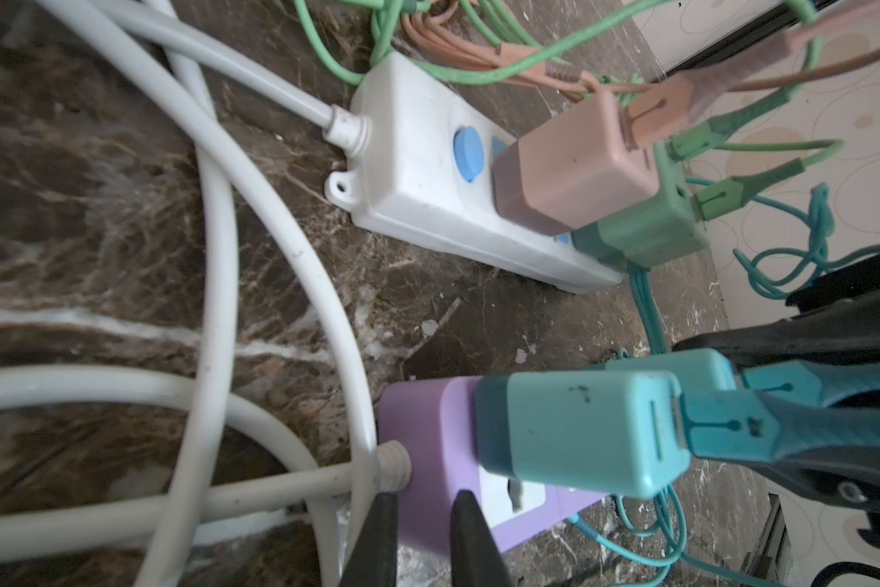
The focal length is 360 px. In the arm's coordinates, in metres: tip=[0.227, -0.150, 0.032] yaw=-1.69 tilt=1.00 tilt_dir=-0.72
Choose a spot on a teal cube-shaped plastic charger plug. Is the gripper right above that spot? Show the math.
Teal cube-shaped plastic charger plug: pixel (583, 430)
Spot straight below the gripper: (406, 514)
Offset right in the image ~ 0.021 m
Offset up in the image ~ 0.021 m
Image right, in the arm's axes = (cos(yaw), sin(yaw)) = (cos(-1.69), sin(-1.69)) = (-0.119, -0.993)
Image up, in the arm's axes = (-sin(yaw), cos(yaw)) = (0.993, -0.119)
Move = offset right * image right + offset up * image up = 0.021 * (-0.119, -0.993) + 0.021 * (0.993, -0.119) = (0.018, -0.023) m
Target = tip + move = (0.227, -0.150) + (0.018, -0.023) = (0.245, -0.173) m
Distance to move = sqrt(0.018**2 + (-0.023)**2) = 0.029 m
Lined up (within 0.02 m)? 0.029 >= 0.02, so no
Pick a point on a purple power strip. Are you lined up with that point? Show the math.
Purple power strip: pixel (424, 409)
Spot straight below the gripper: (406, 514)
Offset right in the image ~ 0.004 m
Offset up in the image ~ 0.026 m
Image right, in the arm's axes = (cos(yaw), sin(yaw)) = (cos(-1.69), sin(-1.69)) = (-0.119, -0.993)
Image up, in the arm's axes = (-sin(yaw), cos(yaw)) = (0.993, -0.119)
Move = offset right * image right + offset up * image up = 0.004 * (-0.119, -0.993) + 0.026 * (0.993, -0.119) = (0.025, -0.007) m
Target = tip + move = (0.227, -0.150) + (0.025, -0.007) = (0.252, -0.157) m
Distance to move = sqrt(0.025**2 + (-0.007)**2) = 0.026 m
Lined up (within 0.02 m)? 0.026 >= 0.02, so no
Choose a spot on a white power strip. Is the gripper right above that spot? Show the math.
White power strip: pixel (403, 191)
Spot straight below the gripper: (406, 514)
Offset right in the image ~ -0.007 m
Offset up in the image ~ 0.088 m
Image right, in the arm's axes = (cos(yaw), sin(yaw)) = (cos(-1.69), sin(-1.69)) = (-0.119, -0.993)
Image up, in the arm's axes = (-sin(yaw), cos(yaw)) = (0.993, -0.119)
Move = offset right * image right + offset up * image up = -0.007 * (-0.119, -0.993) + 0.088 * (0.993, -0.119) = (0.088, -0.004) m
Target = tip + move = (0.227, -0.150) + (0.088, -0.004) = (0.315, -0.154) m
Distance to move = sqrt(0.088**2 + (-0.004)**2) = 0.088 m
Lined up (within 0.02 m)? 0.088 >= 0.02, so no
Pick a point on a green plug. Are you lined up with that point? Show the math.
Green plug: pixel (726, 195)
Spot straight below the gripper: (406, 514)
Offset right in the image ~ 0.133 m
Offset up in the image ~ 0.116 m
Image right, in the arm's axes = (cos(yaw), sin(yaw)) = (cos(-1.69), sin(-1.69)) = (-0.119, -0.993)
Image up, in the arm's axes = (-sin(yaw), cos(yaw)) = (0.993, -0.119)
Move = offset right * image right + offset up * image up = 0.133 * (-0.119, -0.993) + 0.116 * (0.993, -0.119) = (0.099, -0.146) m
Target = tip + move = (0.227, -0.150) + (0.099, -0.146) = (0.326, -0.296) m
Distance to move = sqrt(0.099**2 + (-0.146)**2) = 0.176 m
Lined up (within 0.02 m)? 0.176 >= 0.02, so no
